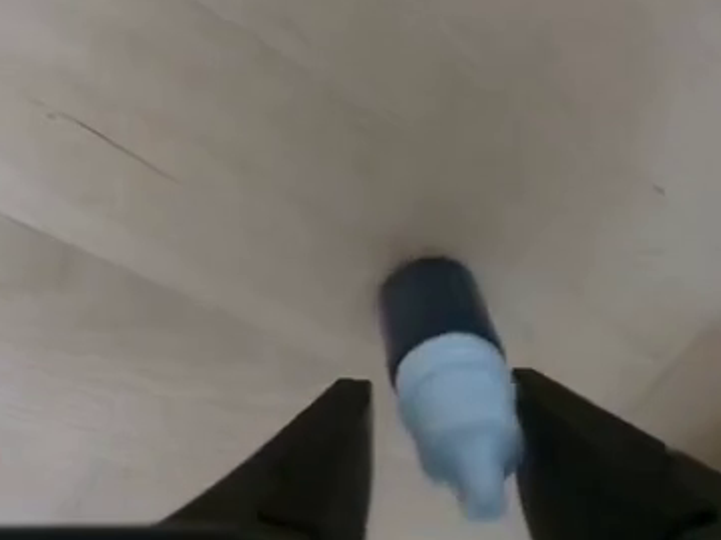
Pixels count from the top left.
**Question:** depth check: pixel x=450, y=334 beyond pixel x=418, y=470? Return a boolean.
**Answer:** False

**Question:** How much distance separates the camera from pixel x=625, y=73? No need to be exact.
**Answer:** 11cm

**Question:** How far from the camera would you say pixel x=195, y=354 is? No need to be exact.
**Answer:** 13cm

**Question:** Check: pixel x=631, y=286 nearer than 20cm to camera? Return a boolean.
**Answer:** True

**Question:** Next, the distance between pixel x=418, y=470 and pixel x=625, y=73. No need to be exact.
**Answer:** 10cm

**Question:** Distance between pixel x=450, y=334 and pixel x=631, y=286 please
No need to be exact.
**Answer:** 5cm

**Question:** Out of pixel x=109, y=400 and pixel x=298, y=43, which is closer in?
**Answer:** Pixel x=298, y=43

